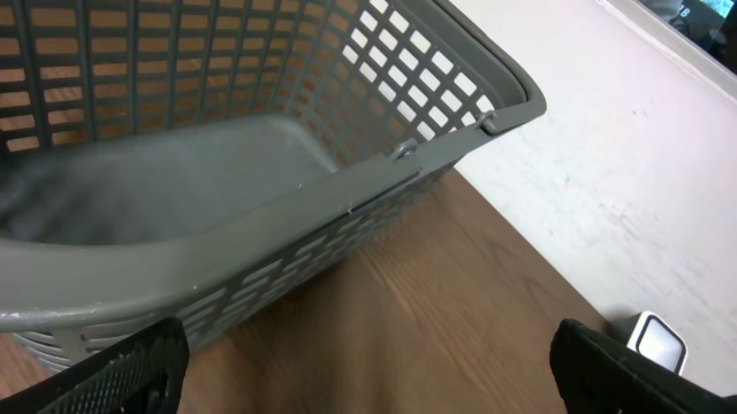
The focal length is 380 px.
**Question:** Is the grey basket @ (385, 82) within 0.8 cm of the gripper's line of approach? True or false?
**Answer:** False

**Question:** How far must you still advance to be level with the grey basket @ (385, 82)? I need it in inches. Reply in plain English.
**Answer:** In the gripper's forward direction, the gap from the tips to the grey basket @ (385, 82) measures 15.1 in.

